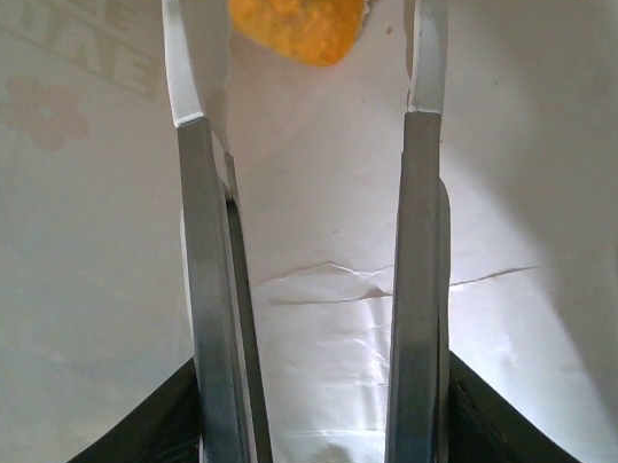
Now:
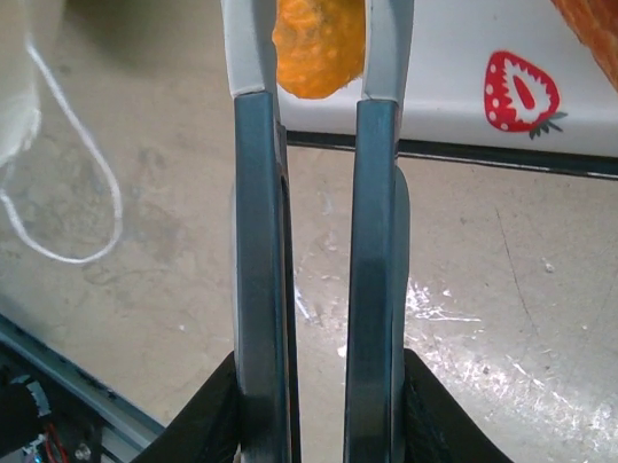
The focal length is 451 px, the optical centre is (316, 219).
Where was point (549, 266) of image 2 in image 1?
out of view
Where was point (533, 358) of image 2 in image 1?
out of view
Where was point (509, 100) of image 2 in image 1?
out of view
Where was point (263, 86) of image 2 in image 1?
moved
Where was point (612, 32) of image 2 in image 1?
out of view
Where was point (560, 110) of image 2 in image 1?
out of view
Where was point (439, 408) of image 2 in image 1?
on the gripper
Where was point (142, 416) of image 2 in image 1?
out of view
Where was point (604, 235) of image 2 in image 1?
out of view
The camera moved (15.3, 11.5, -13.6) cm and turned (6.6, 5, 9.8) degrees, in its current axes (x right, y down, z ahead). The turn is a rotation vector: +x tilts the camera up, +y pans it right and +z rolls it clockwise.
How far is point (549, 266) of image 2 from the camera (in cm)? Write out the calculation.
Same point in image 1: out of view, so can't triangulate
Estimated depth ≈ 20.3 cm
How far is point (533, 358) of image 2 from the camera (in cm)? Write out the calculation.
Same point in image 1: out of view, so can't triangulate
Estimated depth ≈ 21.1 cm
